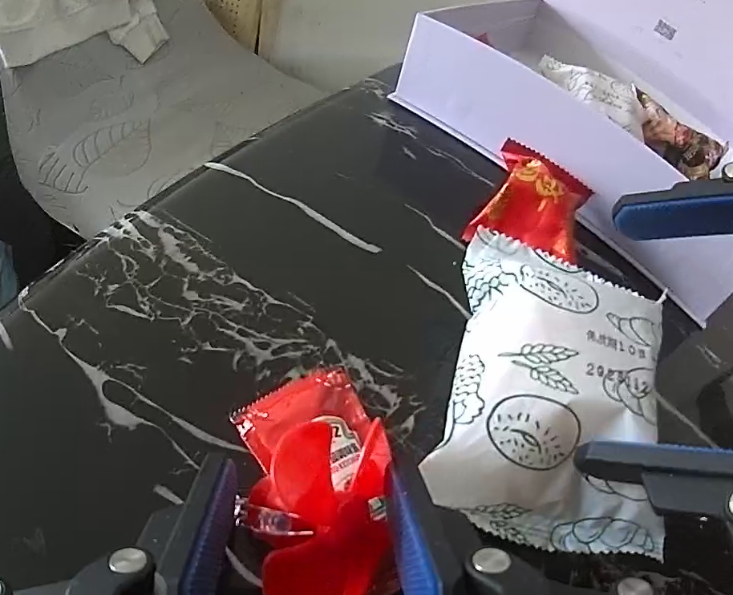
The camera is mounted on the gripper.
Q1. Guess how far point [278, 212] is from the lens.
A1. 20.2 cm.

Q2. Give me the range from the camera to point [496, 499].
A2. 12.2 cm.

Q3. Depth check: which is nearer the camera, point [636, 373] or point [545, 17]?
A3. Point [636, 373].

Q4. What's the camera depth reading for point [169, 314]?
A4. 16.0 cm.

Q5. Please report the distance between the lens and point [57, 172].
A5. 56.9 cm.

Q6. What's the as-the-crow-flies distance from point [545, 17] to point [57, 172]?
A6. 62.4 cm.

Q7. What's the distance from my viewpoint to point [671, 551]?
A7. 14.4 cm.

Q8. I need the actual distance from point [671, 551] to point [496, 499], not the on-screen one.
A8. 9.7 cm.

